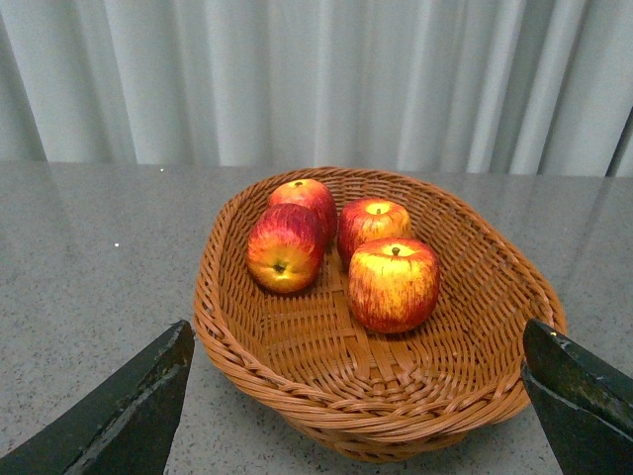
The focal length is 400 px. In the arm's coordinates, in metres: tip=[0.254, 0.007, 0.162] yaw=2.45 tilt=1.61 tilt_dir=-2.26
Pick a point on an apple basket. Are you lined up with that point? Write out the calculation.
Apple basket: pixel (397, 395)
Spot straight below the gripper: below the image
Error right in the image ≈ 0.044 m
Error up in the image ≈ 0.092 m
Image right, in the arm's axes = (cos(yaw), sin(yaw)) = (cos(2.45), sin(2.45)) = (-0.770, 0.638)
Image up, in the arm's axes = (-sin(yaw), cos(yaw)) = (-0.638, -0.770)
Move = error right * image right + error up * image up = 0.044 * (-0.770, 0.638) + 0.092 * (-0.638, -0.770) = (-0.093, -0.043) m
New position = tip + move = (0.254, 0.007) + (-0.093, -0.043) = (0.161, -0.036) m
Distance to move = sqrt((-0.093)^2 + (-0.043)^2) = 0.102 m
Lined up (within 0.02 m)? 0.102 >= 0.02, so no
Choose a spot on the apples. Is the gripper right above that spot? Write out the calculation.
Apples: pixel (393, 286)
Spot straight below the gripper: below the image
Error right in the image ≈ 0.044 m
Error up in the image ≈ 0.139 m
Image right, in the arm's axes = (cos(yaw), sin(yaw)) = (cos(2.45), sin(2.45)) = (-0.770, 0.638)
Image up, in the arm's axes = (-sin(yaw), cos(yaw)) = (-0.638, -0.770)
Move = error right * image right + error up * image up = 0.044 * (-0.770, 0.638) + 0.139 * (-0.638, -0.770) = (-0.123, -0.079) m
New position = tip + move = (0.254, 0.007) + (-0.123, -0.079) = (0.131, -0.072) m
Distance to move = sqrt((-0.123)^2 + (-0.079)^2) = 0.146 m
Lined up (within 0.02 m)? 0.146 >= 0.02, so no
